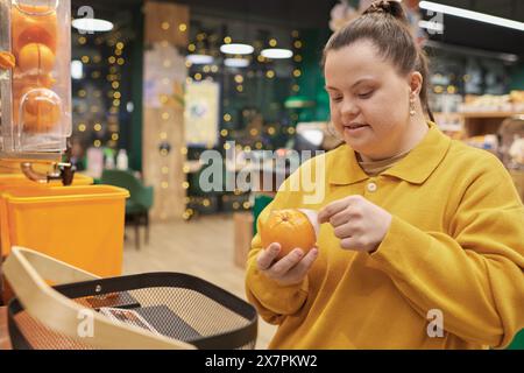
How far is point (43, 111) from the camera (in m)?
1.201
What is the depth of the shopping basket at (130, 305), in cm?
76.5
